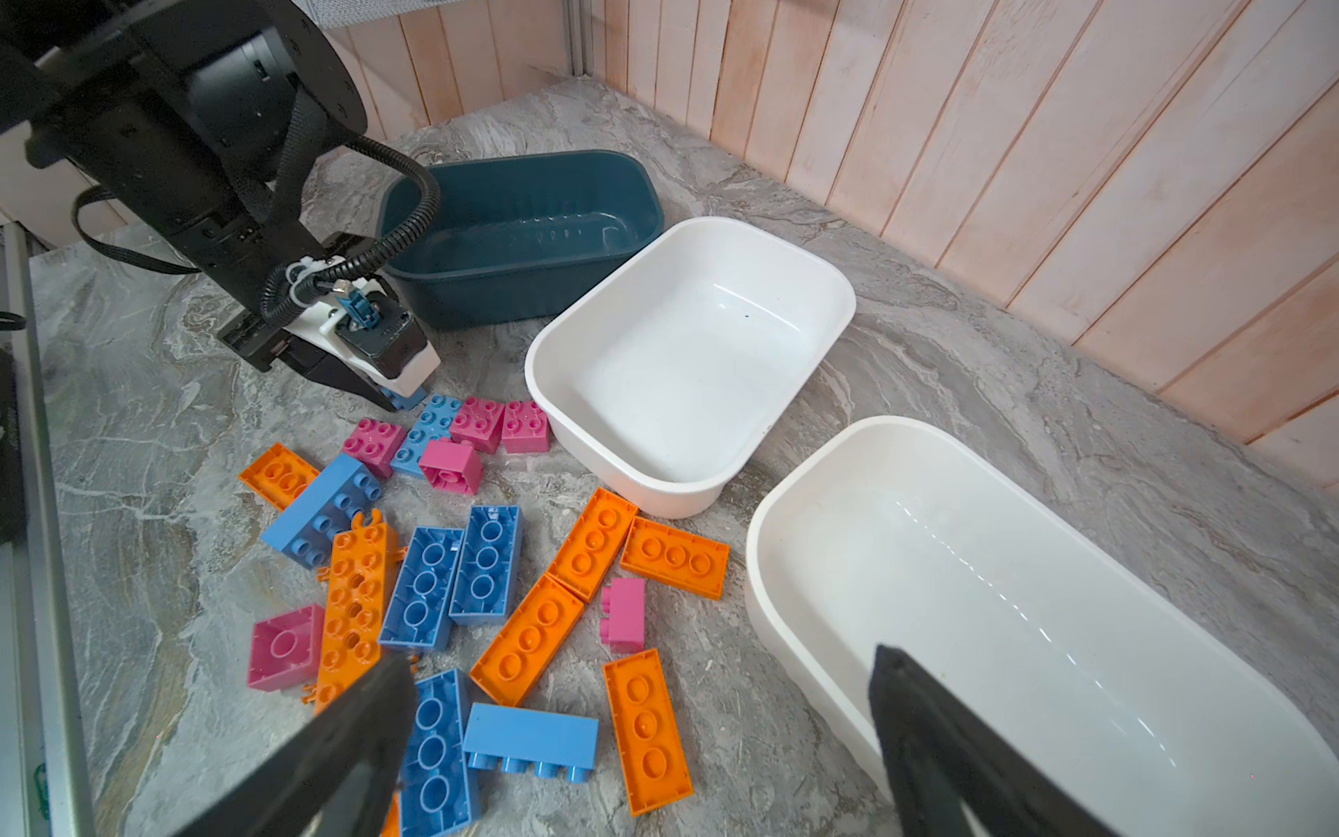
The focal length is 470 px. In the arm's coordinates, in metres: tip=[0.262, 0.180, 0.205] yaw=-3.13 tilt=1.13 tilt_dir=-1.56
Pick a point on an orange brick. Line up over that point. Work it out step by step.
Orange brick: at (657, 780)
Spot straight below the gripper: (627, 750)
Gap right in the image ≈ 0.016 m
Gap up in the image ≈ -0.011 m
Image right, in the arm's axes = (cos(yaw), sin(yaw)) = (cos(-3.13), sin(-3.13)) = (-1.000, -0.012)
Image up, in the arm's axes = (-sin(yaw), cos(yaw)) = (0.012, -1.000)
Move = gap right * image right + gap up * image up = 0.016 * (-1.000, -0.012) + (-0.011) * (0.012, -1.000) = (-0.016, 0.011) m
New position = tip + move = (0.262, 0.180) + (-0.016, 0.011) = (0.246, 0.191) m
Distance to move = sqrt((-0.016)^2 + 0.011^2) = 0.019 m
Lined up to begin with (within 0.02 m)? 0.019 < 0.02, so yes
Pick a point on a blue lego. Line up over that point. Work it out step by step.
Blue lego: at (341, 492)
Spot straight below the gripper: (627, 750)
Gap right in the image ≈ -0.185 m
Gap up in the image ≈ 0.128 m
Image right, in the arm's axes = (cos(yaw), sin(yaw)) = (cos(-3.13), sin(-3.13)) = (-1.000, -0.012)
Image up, in the arm's axes = (-sin(yaw), cos(yaw)) = (0.012, -1.000)
Move = gap right * image right + gap up * image up = -0.185 * (-1.000, -0.012) + 0.128 * (0.012, -1.000) = (0.187, -0.126) m
New position = tip + move = (0.262, 0.180) + (0.187, -0.126) = (0.449, 0.054) m
Distance to move = sqrt(0.187^2 + (-0.126)^2) = 0.225 m
Lined up to begin with (within 0.02 m)? 0.225 >= 0.02, so no
